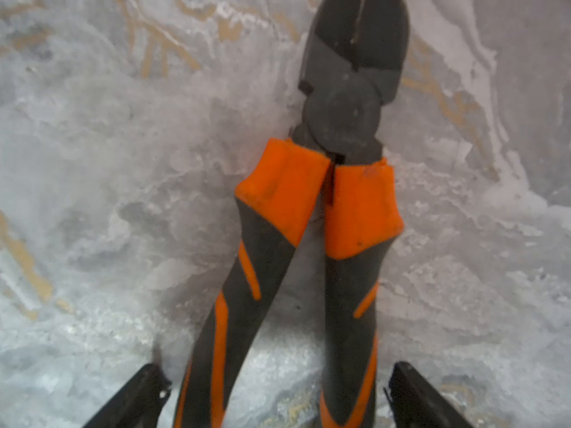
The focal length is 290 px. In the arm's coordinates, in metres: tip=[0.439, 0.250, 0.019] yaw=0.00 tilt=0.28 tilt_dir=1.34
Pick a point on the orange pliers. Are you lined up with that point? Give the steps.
Orange pliers: at (328, 156)
Where the gripper would land: (281, 369)
Error right in the picture ≈ 0.010 m
Error up in the picture ≈ 0.068 m
Picture right, in the arm's axes = (cos(yaw), sin(yaw)) = (cos(0.00), sin(0.00)) = (1.000, 0.000)
Picture up, in the arm's axes = (-sin(yaw), cos(yaw)) = (0.000, 1.000)
Move = error right * picture right + error up * picture up = 0.010 * (1.000, 0.000) + 0.068 * (0.000, 1.000) = (0.010, 0.068) m
New position = tip + move = (0.439, 0.250) + (0.010, 0.068) = (0.449, 0.318) m
Distance to move = sqrt(0.010^2 + 0.068^2) = 0.069 m
Lined up (within 0.02 m)? 0.069 >= 0.02, so no
